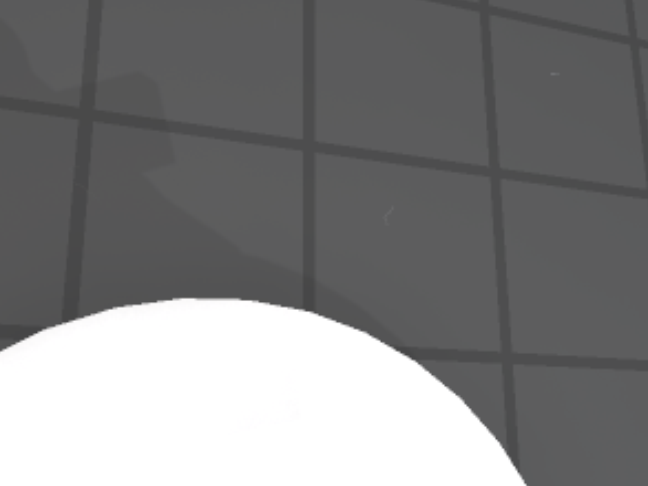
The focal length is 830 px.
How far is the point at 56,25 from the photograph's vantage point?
20.4cm

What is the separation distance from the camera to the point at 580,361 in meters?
0.21

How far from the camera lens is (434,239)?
0.694 ft

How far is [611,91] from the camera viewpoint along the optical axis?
245mm

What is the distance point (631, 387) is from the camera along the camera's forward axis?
21.3 cm

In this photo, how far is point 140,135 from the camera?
0.656ft
